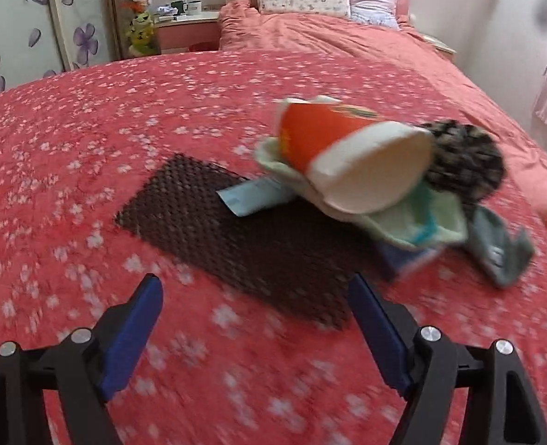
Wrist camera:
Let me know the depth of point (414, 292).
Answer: 6.1 in
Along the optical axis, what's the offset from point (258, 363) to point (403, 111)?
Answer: 6.6 in
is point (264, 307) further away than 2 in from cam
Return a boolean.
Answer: True
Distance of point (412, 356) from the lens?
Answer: 2.7 in
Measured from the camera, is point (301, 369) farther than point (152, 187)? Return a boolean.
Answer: False
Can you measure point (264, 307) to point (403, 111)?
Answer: 10.9 in
